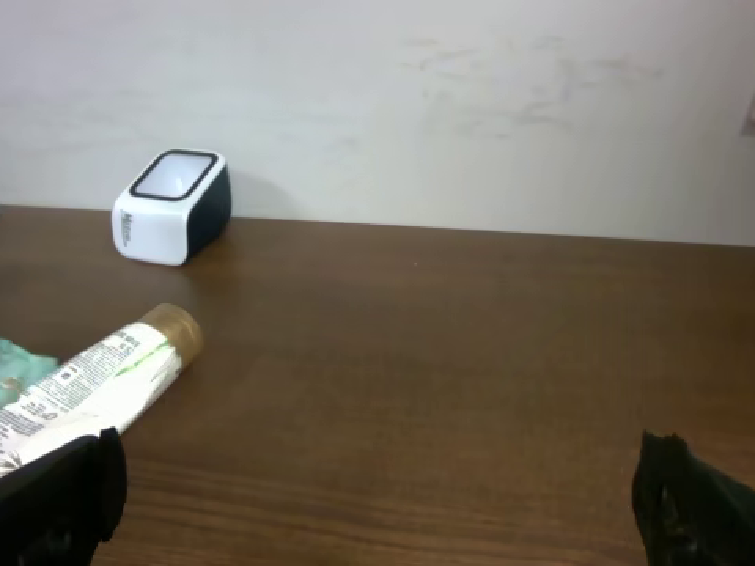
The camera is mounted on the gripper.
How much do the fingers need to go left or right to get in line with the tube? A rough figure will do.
Left 16 cm.
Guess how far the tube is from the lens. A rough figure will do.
31 cm.
